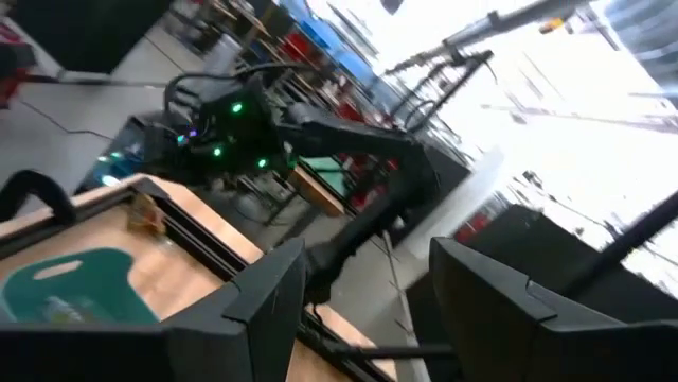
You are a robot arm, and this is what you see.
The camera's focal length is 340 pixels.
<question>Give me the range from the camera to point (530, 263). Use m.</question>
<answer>approx. 2.852 metres</answer>
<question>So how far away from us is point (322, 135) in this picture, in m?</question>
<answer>approx. 0.449 metres</answer>
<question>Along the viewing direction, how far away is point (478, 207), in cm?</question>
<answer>approx. 494.7 centimetres</answer>
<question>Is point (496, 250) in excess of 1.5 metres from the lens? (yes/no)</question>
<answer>yes</answer>
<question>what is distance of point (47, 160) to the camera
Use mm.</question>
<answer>approx. 1771 millimetres</answer>
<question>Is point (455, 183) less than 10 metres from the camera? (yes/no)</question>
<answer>yes</answer>
